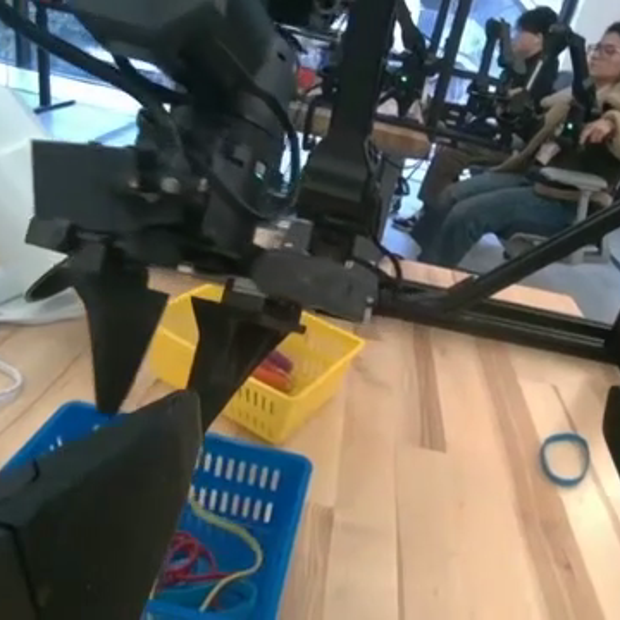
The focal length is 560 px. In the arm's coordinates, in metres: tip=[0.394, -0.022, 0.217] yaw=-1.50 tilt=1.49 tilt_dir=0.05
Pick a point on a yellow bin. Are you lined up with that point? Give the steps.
Yellow bin: at (319, 350)
Spot straight below the gripper: below the image
Gap right in the image ≈ -0.011 m
Gap up in the image ≈ 0.341 m
Image right, in the arm's axes = (cos(yaw), sin(yaw)) = (cos(-1.50), sin(-1.50)) = (0.071, -0.997)
Image up, in the arm's axes = (-sin(yaw), cos(yaw)) = (0.997, 0.071)
Move = gap right × image right + gap up × image up = -0.011 × (0.071, -0.997) + 0.341 × (0.997, 0.071) = (0.339, 0.035) m
Target = tip + move = (0.394, -0.022) + (0.339, 0.035) = (0.733, 0.013) m
Distance to move = √(0.339² + 0.035²) = 0.341 m
Lined up (within 0.02 m)? 0.341 ≥ 0.02, so no
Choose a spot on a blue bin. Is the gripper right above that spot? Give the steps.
Blue bin: at (250, 479)
Spot straight below the gripper: below the image
Gap right in the image ≈ -0.042 m
Gap up in the image ≈ 0.174 m
Image right, in the arm's axes = (cos(yaw), sin(yaw)) = (cos(-1.50), sin(-1.50)) = (0.071, -0.997)
Image up, in the arm's axes = (-sin(yaw), cos(yaw)) = (0.997, 0.071)
Move = gap right × image right + gap up × image up = -0.042 × (0.071, -0.997) + 0.174 × (0.997, 0.071) = (0.170, 0.054) m
Target = tip + move = (0.394, -0.022) + (0.170, 0.054) = (0.564, 0.032) m
Distance to move = √(0.170² + 0.054²) = 0.178 m
Lined up (within 0.02 m)? 0.178 ≥ 0.02, so no
